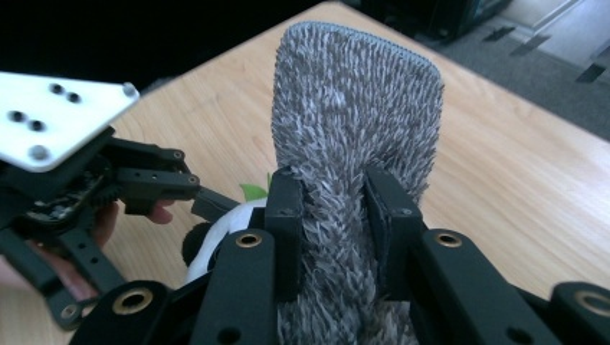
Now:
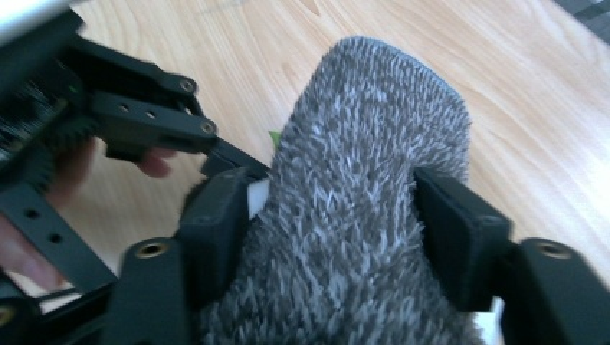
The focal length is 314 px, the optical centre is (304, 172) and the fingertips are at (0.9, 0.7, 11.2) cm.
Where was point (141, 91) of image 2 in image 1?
[148, 163]
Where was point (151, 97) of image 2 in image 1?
[155, 166]
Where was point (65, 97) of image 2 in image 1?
[102, 173]
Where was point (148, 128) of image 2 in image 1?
[154, 186]
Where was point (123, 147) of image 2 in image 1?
[137, 204]
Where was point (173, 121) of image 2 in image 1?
[169, 178]
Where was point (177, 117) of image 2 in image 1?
[172, 175]
